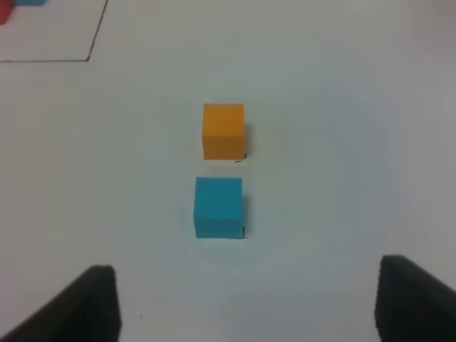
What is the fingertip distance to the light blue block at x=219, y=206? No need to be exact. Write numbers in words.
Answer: twenty-five centimetres
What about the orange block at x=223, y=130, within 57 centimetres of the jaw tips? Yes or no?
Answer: yes
